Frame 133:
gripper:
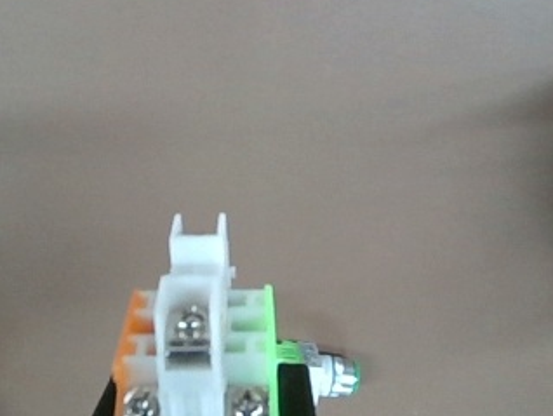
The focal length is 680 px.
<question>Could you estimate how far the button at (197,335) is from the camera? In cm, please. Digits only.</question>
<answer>12.3</answer>
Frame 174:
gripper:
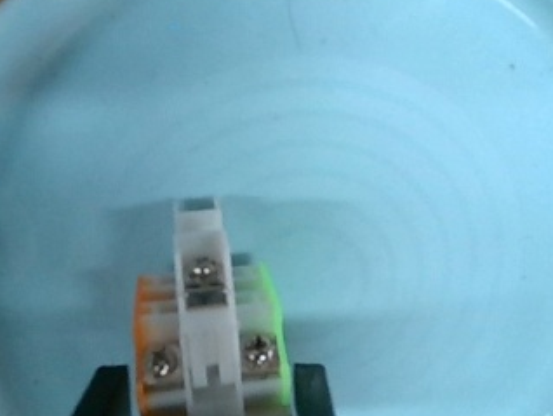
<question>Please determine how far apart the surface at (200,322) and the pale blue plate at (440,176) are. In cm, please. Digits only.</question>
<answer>7.1</answer>
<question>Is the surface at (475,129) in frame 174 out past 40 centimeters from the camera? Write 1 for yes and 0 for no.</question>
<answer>0</answer>
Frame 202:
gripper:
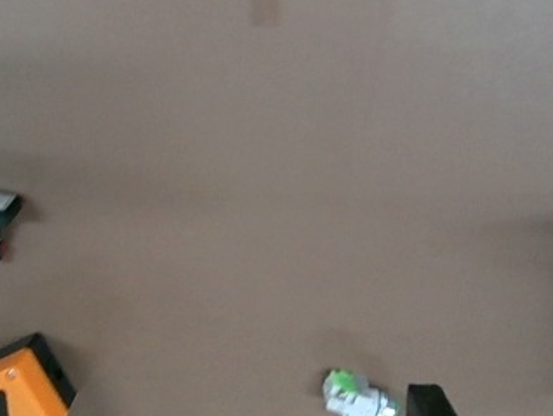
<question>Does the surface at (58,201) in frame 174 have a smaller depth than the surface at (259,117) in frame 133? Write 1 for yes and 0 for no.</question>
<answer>1</answer>
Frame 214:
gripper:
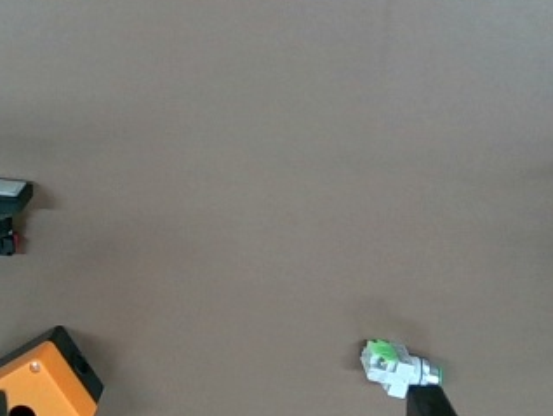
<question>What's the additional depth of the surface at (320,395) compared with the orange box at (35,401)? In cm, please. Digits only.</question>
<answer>8.0</answer>
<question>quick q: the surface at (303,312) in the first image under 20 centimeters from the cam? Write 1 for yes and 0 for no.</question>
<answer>0</answer>
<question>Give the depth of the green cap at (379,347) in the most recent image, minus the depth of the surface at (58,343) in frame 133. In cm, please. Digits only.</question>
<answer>8.6</answer>
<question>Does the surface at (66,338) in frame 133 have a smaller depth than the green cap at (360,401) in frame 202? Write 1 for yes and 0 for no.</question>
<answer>1</answer>
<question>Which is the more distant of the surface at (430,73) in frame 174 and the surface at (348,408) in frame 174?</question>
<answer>surface at (348,408) in frame 174</answer>
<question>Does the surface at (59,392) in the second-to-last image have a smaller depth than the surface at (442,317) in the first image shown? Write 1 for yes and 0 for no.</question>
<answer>0</answer>
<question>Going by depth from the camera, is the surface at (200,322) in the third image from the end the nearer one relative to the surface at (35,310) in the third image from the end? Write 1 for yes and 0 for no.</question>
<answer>1</answer>
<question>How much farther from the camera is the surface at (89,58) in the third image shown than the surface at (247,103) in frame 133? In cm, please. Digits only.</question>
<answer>8.5</answer>
